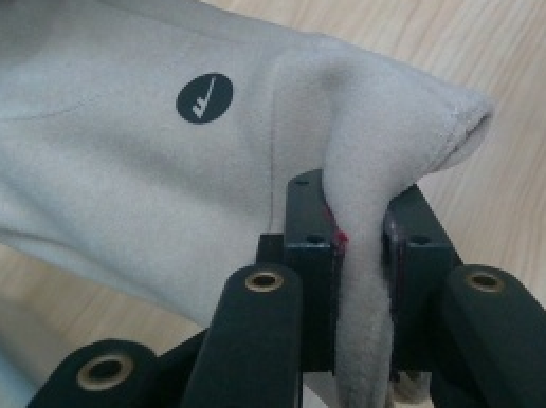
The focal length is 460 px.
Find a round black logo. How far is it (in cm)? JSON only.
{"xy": [206, 94], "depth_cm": 13.8}
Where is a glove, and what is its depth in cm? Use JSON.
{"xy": [144, 110], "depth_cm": 14.0}
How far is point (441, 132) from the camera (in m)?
0.099
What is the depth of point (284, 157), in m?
0.123
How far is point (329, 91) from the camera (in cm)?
12.1
